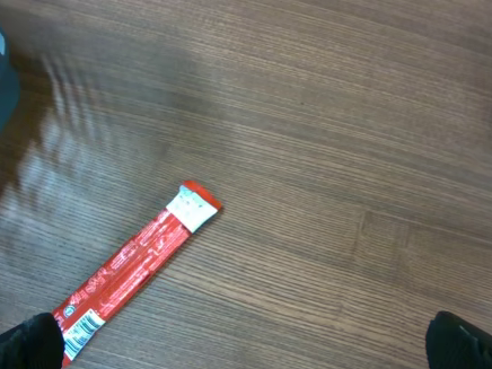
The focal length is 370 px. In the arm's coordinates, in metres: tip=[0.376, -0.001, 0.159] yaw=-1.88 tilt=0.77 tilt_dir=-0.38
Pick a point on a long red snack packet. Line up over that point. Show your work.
Long red snack packet: pixel (96, 300)
Where the gripper would land: (228, 325)
Gap right in the image ≈ -0.089 m
Gap up in the image ≈ 0.016 m
Image right, in the arm's axes = (cos(yaw), sin(yaw)) = (cos(-1.88), sin(-1.88)) = (-0.304, -0.953)
Image up, in the arm's axes = (-sin(yaw), cos(yaw)) = (0.953, -0.304)
Move = gap right × image right + gap up × image up = -0.089 × (-0.304, -0.953) + 0.016 × (0.953, -0.304) = (0.042, 0.080) m
New position = tip + move = (0.376, -0.001) + (0.042, 0.080) = (0.418, 0.079) m
Distance to move = √(0.042² + 0.080²) = 0.090 m
Already lined up (within 0.02 m)? 0.090 ≥ 0.02, so no
